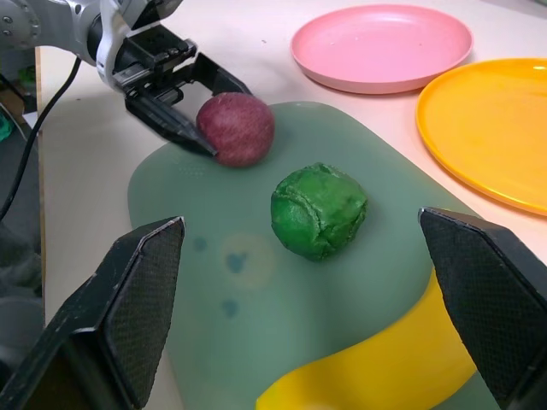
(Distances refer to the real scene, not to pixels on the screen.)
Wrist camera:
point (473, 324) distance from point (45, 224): 29.5 cm
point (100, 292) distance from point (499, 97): 36.7 cm
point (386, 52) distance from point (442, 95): 11.1 cm
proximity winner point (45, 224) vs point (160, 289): point (160, 289)
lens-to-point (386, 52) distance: 39.3 cm
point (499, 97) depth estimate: 30.9 cm
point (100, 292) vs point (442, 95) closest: point (100, 292)
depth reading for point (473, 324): 7.6 cm
